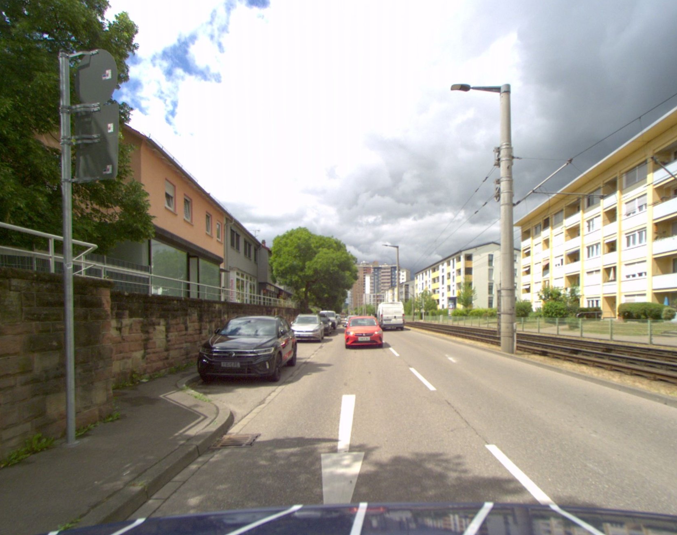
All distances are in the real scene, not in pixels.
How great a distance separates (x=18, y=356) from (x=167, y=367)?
551cm

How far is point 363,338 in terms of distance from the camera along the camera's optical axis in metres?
15.7

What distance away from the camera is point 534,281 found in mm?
50206

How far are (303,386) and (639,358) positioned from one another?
39.8 feet

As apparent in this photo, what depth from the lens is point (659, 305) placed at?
23442 mm

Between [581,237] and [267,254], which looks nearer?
[267,254]

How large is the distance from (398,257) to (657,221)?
80.2 ft

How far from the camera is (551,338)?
20.7 metres

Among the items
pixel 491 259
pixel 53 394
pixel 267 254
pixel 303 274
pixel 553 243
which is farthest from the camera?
pixel 491 259

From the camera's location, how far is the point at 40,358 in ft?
13.1

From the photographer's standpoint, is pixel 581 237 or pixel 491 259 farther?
pixel 491 259

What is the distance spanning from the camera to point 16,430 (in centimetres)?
364

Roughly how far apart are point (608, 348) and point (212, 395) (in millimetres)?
17132

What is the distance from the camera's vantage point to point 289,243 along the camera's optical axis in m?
32.9

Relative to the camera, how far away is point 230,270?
2572 cm

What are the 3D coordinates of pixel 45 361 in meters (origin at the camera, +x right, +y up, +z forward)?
(-3.06, -1.01, 4.04)

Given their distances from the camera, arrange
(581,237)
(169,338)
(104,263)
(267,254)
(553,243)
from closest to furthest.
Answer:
(169,338) < (104,263) < (267,254) < (581,237) < (553,243)

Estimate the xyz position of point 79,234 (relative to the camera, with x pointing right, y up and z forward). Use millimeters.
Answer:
(-6281, 724, 9778)

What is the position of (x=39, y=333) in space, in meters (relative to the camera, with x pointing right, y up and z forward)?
(-3.08, -0.70, 4.02)

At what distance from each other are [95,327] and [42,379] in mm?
920

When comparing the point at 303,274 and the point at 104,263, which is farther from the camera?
the point at 303,274

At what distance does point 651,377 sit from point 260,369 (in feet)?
30.1

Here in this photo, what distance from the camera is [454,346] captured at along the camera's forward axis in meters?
16.3
